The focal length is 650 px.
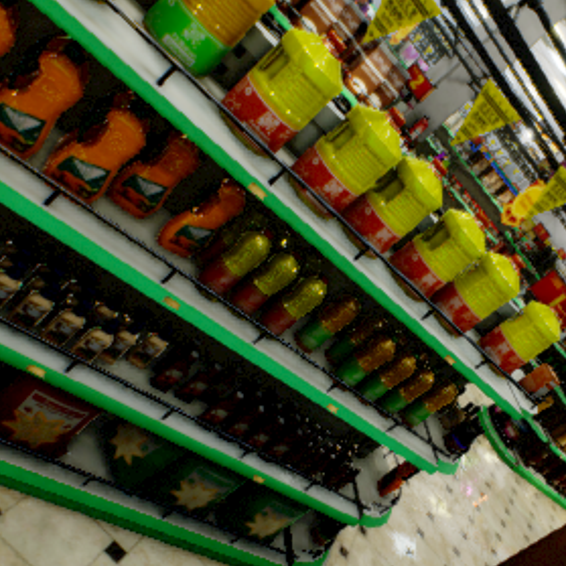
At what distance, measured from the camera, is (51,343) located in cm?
281

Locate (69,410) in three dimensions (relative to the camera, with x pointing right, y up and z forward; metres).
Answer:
(-0.92, -0.60, 3.13)

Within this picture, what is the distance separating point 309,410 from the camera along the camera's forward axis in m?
3.97

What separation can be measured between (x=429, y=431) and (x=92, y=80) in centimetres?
246

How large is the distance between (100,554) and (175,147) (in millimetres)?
1995

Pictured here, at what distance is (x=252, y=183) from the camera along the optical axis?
2.41 m

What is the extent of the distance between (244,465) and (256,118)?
5.61 feet

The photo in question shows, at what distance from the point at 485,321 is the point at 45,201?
2340mm

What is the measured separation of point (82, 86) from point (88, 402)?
1405mm

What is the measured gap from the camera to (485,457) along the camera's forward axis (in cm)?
870

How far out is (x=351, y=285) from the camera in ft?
11.3

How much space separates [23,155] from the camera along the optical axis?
252 centimetres

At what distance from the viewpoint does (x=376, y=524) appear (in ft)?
12.7

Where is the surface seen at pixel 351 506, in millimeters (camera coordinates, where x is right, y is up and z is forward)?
(418, -1350, 3748)

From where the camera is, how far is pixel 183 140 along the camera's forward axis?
8.89ft

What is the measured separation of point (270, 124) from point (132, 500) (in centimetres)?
209

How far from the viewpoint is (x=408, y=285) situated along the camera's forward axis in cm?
276

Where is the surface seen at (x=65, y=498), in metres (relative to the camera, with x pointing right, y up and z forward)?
(-1.02, -1.07, 3.32)
